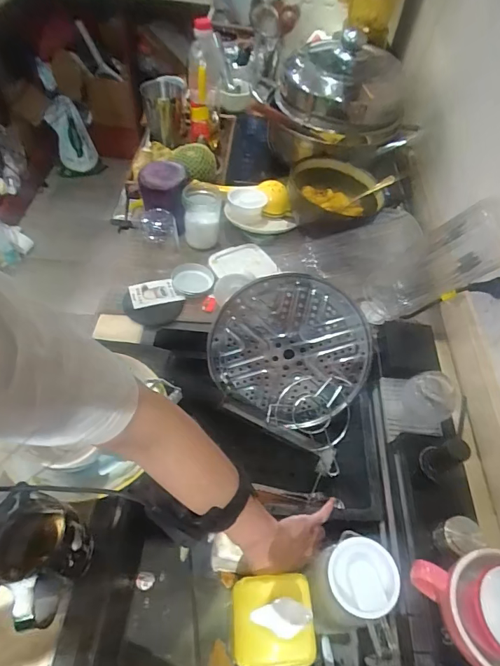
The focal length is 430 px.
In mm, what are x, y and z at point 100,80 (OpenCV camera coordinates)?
(-616, -1041, 1760)

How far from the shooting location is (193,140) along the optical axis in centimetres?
82.1

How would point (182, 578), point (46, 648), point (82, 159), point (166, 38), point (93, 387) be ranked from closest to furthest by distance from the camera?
1. point (93, 387)
2. point (46, 648)
3. point (182, 578)
4. point (166, 38)
5. point (82, 159)

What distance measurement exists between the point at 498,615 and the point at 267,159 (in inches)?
30.82

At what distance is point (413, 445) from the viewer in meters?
0.551

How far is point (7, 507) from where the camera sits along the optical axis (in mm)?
415

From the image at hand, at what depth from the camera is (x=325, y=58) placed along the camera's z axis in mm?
749

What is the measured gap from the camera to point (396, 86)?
75.4 centimetres

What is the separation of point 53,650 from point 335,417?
17.85 inches

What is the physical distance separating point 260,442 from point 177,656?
29.8cm

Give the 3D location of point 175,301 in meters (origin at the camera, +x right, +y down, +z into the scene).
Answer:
(-0.115, -0.049, 0.661)

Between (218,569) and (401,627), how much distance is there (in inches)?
10.32

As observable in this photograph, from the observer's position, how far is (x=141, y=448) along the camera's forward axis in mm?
328

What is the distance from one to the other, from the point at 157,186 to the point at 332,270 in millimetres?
311

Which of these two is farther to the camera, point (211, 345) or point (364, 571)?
point (211, 345)

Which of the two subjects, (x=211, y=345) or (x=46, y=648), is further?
(x=211, y=345)

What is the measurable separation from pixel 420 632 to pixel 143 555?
1.266 ft

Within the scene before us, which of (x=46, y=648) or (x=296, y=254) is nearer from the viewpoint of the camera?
(x=46, y=648)

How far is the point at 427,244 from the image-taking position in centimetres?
59.3

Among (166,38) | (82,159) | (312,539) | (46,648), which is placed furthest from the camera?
(82,159)

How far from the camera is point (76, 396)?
0.262 metres

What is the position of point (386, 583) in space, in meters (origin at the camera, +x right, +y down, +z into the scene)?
(0.141, 0.258, 0.439)

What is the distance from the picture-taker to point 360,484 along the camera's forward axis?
65.2 centimetres
